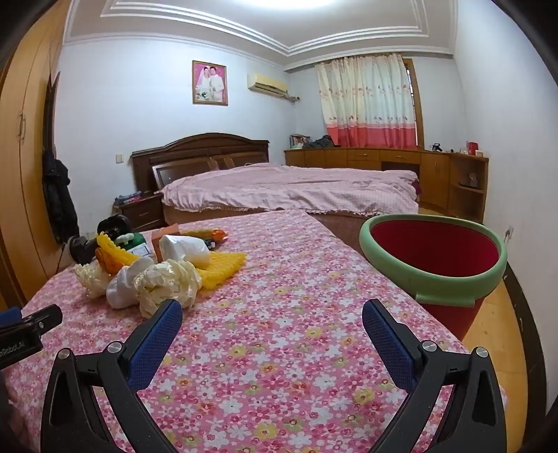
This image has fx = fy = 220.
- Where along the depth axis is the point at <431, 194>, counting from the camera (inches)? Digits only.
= 89.8
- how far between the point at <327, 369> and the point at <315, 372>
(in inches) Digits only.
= 0.3
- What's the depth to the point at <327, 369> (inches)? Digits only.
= 4.8
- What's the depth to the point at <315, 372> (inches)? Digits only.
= 4.8
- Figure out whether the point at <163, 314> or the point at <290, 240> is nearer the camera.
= point at <163, 314>
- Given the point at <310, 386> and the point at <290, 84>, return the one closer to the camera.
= point at <310, 386>
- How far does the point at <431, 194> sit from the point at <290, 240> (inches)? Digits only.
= 114.0
